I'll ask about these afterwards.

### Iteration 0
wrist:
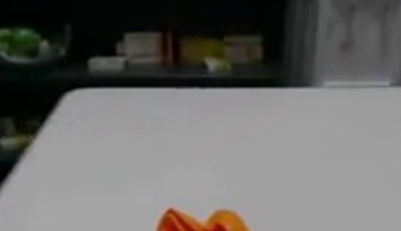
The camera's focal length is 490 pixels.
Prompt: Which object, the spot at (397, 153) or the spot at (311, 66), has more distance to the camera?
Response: the spot at (311, 66)

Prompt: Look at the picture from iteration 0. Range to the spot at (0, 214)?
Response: approximately 0.403m

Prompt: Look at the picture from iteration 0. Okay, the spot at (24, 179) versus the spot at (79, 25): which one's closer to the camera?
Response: the spot at (24, 179)


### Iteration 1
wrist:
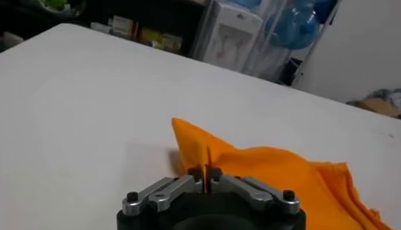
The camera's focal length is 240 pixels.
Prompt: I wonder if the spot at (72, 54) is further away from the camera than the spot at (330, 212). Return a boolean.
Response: true

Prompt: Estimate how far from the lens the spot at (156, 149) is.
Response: approximately 0.285m

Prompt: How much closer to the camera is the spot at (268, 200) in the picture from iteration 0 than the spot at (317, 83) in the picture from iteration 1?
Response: 1.786m

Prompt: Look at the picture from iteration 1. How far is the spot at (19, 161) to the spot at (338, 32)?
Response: approximately 2.305m

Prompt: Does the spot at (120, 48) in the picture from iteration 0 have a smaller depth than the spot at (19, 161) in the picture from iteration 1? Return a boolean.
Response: false

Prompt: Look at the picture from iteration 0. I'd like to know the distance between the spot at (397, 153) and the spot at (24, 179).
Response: approximately 0.369m

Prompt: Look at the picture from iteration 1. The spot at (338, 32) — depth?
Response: approximately 1.967m

